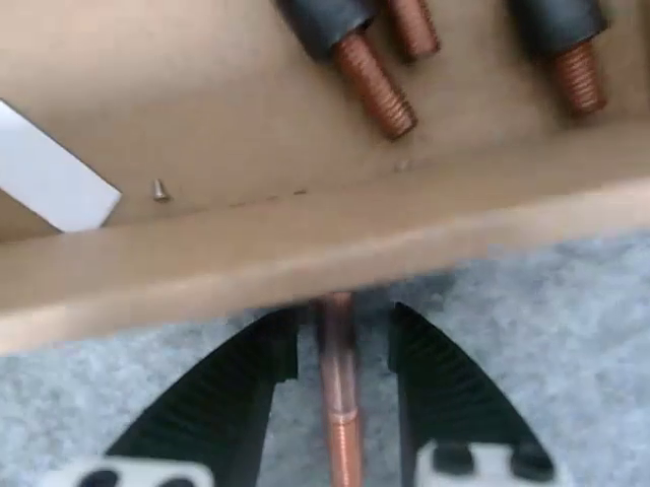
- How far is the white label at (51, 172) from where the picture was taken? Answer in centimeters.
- Approximately 11 cm.
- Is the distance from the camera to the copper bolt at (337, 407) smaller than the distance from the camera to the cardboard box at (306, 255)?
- No.
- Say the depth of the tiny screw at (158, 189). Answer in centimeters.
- Approximately 11 cm.
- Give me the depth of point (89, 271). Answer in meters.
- Approximately 0.07 m.
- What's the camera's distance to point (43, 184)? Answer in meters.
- Approximately 0.11 m.
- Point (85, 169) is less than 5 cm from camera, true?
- No.
